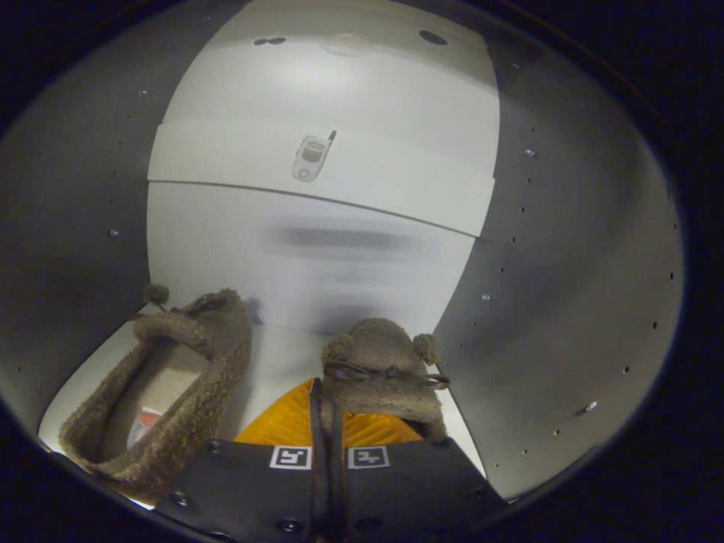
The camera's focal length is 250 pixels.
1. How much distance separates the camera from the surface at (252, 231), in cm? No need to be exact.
21 centimetres
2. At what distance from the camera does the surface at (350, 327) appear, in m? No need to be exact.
0.26 metres
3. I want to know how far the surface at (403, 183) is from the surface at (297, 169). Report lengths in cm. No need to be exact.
9 centimetres
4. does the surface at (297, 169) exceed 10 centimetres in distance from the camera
Yes
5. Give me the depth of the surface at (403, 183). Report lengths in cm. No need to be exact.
21 centimetres
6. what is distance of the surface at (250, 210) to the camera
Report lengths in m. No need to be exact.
0.20 metres
